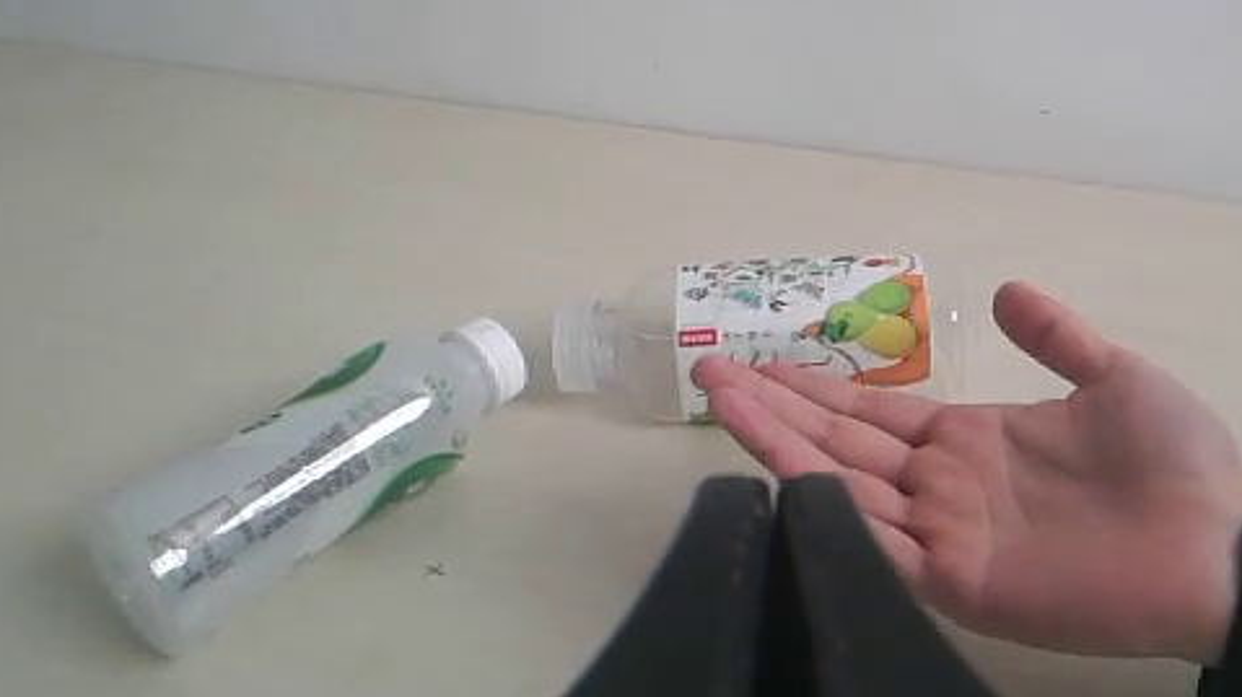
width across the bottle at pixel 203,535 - 5.5 centimeters
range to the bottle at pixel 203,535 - 46.0 centimeters
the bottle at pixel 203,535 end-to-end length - 18.2 centimeters
